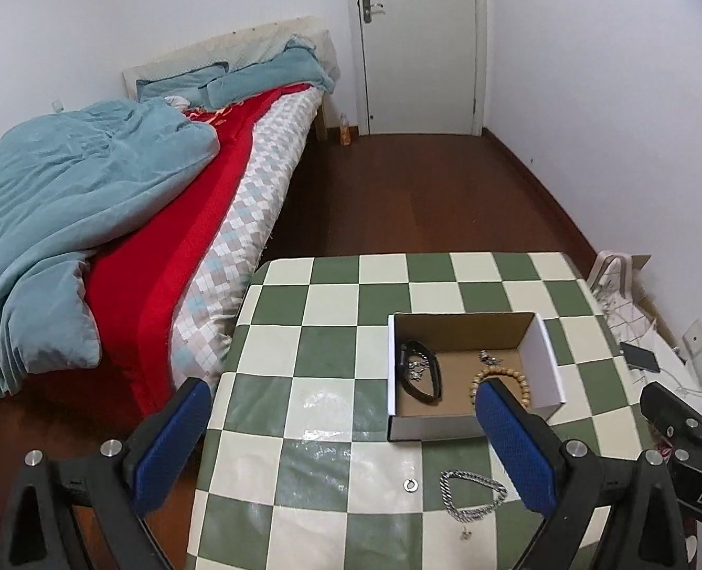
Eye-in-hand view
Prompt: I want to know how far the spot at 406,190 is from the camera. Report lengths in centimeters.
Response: 153.4 cm or so.

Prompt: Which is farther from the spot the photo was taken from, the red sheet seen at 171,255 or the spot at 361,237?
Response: The spot at 361,237, I'd say.

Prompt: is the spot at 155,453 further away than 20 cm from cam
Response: no

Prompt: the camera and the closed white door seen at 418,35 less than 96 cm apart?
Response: no

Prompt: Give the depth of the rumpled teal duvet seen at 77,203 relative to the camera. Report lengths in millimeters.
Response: Somewhere near 448 mm.

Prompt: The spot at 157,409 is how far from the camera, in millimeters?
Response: The depth is 419 mm.

